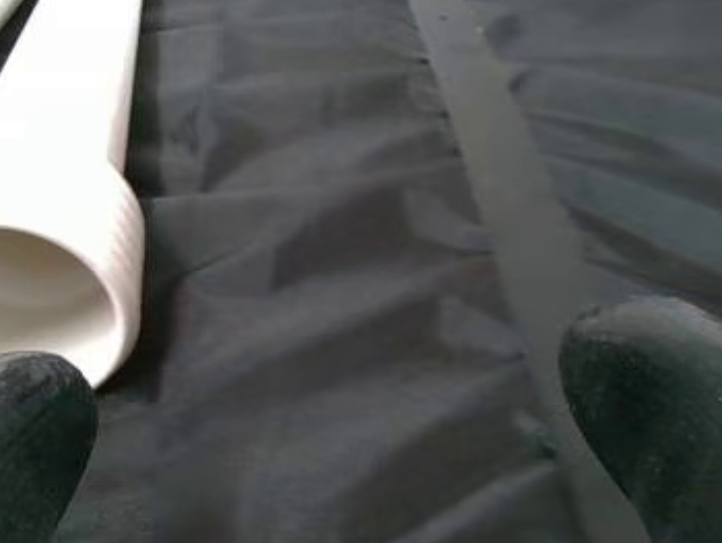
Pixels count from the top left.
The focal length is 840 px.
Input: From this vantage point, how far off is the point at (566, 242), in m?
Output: About 0.194m from the camera.
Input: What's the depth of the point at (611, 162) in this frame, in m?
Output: 0.220m from the camera.
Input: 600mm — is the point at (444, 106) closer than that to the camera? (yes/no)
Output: yes
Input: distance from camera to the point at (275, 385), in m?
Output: That's 0.164m.
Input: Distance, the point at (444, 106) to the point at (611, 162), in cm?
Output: About 5.5cm apart.
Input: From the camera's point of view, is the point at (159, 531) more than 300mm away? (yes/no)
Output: no
